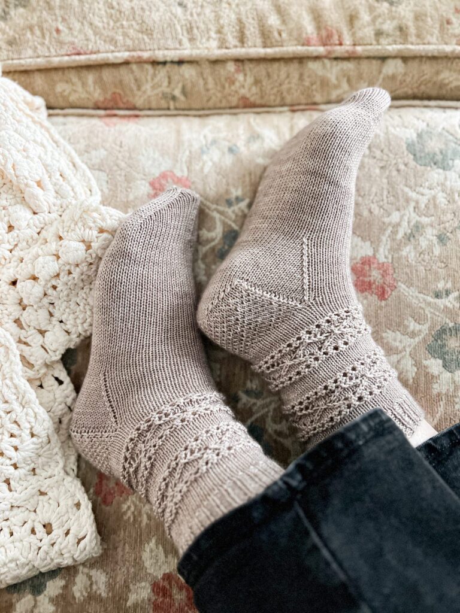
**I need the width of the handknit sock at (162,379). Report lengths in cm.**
9.8 centimetres

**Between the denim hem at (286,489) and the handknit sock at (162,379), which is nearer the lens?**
the denim hem

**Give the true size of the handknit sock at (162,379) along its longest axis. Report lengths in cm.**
24.7 centimetres

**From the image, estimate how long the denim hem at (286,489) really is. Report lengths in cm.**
15.2 centimetres

